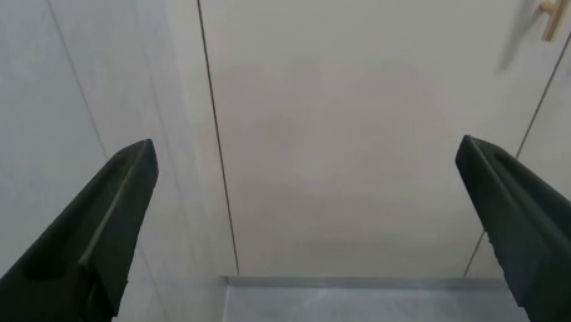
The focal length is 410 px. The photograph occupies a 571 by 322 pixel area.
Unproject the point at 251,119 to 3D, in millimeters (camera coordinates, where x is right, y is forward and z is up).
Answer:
(-44, 514, 52)

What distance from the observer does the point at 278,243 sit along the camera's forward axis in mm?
687

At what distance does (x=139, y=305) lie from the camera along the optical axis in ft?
1.10

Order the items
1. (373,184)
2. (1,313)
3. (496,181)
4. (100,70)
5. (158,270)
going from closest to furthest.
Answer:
(1,313), (496,181), (100,70), (158,270), (373,184)

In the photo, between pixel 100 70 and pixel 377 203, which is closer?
pixel 100 70

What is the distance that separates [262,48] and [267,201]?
247 mm

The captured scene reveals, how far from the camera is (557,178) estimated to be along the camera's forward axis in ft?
1.88

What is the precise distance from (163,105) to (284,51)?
0.482 feet

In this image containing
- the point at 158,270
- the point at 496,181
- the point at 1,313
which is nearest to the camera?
the point at 1,313

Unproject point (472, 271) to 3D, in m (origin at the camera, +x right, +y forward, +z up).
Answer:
(0.338, 0.731, -0.199)

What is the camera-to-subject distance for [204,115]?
51.2 centimetres

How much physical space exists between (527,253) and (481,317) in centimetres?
78.9

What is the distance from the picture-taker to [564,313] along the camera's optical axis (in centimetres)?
7.9

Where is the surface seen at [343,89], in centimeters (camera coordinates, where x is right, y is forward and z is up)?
(6.8, 48.5, 8.5)

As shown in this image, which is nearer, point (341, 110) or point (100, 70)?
point (100, 70)

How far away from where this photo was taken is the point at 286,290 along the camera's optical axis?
2.570 feet

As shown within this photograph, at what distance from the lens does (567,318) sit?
0.08 metres

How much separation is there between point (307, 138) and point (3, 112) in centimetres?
39.4

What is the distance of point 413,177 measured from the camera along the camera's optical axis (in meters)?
0.58

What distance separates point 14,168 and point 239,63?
0.32 metres

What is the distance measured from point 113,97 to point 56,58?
0.07 metres

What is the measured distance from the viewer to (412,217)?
0.64 meters
